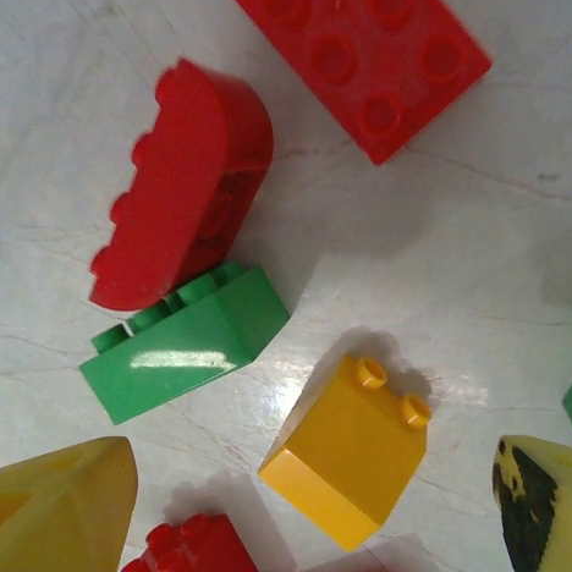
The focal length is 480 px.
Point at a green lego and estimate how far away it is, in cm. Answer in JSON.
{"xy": [212, 326], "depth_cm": 11.4}
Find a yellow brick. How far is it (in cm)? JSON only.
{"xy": [345, 462], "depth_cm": 12.1}
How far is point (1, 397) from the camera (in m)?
0.182
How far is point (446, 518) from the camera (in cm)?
14.7
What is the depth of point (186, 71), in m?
0.101
